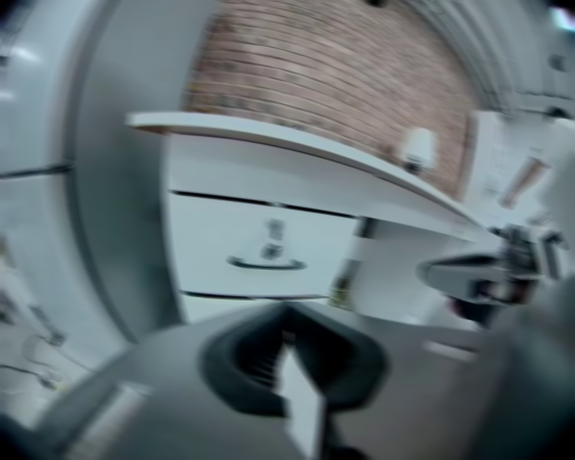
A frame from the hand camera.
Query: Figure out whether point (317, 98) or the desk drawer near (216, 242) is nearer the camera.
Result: the desk drawer near (216, 242)
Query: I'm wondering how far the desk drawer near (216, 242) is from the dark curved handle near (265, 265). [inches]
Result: 3.6 inches
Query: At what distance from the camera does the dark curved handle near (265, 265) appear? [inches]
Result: 10.3 inches
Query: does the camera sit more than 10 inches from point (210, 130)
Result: no
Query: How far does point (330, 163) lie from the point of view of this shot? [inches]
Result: 8.4 inches
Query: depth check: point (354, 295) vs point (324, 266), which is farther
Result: point (354, 295)
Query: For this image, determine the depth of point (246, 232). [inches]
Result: 9.0 inches
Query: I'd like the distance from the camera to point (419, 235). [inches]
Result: 21.7 inches
